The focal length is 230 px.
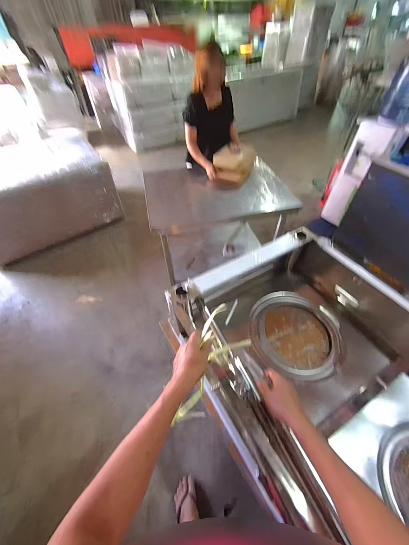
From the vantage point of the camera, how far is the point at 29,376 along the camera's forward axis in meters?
1.555

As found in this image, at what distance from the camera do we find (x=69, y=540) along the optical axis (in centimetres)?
28.1

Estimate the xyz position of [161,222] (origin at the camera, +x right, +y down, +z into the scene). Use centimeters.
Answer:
(-39.1, -45.6, 207.5)

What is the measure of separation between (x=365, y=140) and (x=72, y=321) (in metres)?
2.929

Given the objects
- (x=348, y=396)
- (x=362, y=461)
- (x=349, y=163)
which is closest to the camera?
(x=362, y=461)

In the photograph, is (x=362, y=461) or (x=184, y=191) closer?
(x=362, y=461)

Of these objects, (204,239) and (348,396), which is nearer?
(348,396)

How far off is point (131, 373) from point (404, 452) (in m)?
1.416

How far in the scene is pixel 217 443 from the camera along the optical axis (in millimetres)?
1229

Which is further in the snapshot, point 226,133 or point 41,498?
point 226,133

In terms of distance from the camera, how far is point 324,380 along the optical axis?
767mm

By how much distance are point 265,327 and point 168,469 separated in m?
0.945

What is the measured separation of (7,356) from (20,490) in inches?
32.70

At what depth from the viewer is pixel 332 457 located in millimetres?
399

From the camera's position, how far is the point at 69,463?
126.5 cm

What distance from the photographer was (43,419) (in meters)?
1.405

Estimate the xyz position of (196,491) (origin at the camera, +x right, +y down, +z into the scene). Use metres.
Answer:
(-0.037, 1.075, 1.124)

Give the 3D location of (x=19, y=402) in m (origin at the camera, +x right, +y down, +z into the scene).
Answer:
(-1.177, 0.825, 1.456)

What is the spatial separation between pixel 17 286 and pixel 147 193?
1609 mm

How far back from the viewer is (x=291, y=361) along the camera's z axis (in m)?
0.825

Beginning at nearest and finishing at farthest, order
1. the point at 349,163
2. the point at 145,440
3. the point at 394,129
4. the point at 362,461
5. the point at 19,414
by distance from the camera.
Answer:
the point at 145,440, the point at 362,461, the point at 19,414, the point at 394,129, the point at 349,163

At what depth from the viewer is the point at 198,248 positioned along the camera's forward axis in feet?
7.442

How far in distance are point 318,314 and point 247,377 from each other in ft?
1.532
